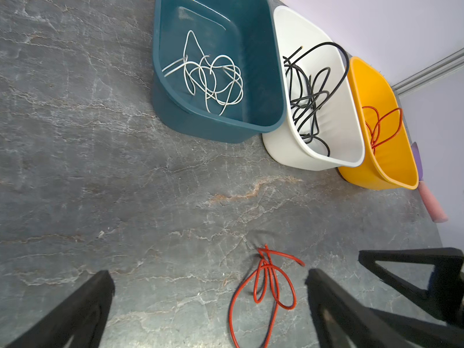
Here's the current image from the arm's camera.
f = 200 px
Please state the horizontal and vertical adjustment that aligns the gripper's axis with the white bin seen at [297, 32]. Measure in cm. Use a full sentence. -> In the end effector's frame, pointing the fingers straight at the white bin seen at [297, 32] calls for a shift of 16.8 centimetres to the right and 13.9 centimetres up.
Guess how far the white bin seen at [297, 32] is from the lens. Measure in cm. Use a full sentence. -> Measured from the camera, the white bin seen at [297, 32] is 34.6 centimetres away.
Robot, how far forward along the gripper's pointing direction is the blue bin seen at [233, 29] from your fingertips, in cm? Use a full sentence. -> Measured along the approach axis, the fingertips are short of the blue bin seen at [233, 29] by 33.2 centimetres.
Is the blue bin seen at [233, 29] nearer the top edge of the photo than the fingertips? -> Yes.
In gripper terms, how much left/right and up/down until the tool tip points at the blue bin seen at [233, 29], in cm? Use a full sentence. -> Lining up the fingers on the blue bin seen at [233, 29] means moving them 5.2 centimetres to the right and 13.9 centimetres up.
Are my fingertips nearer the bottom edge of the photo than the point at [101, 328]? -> No.
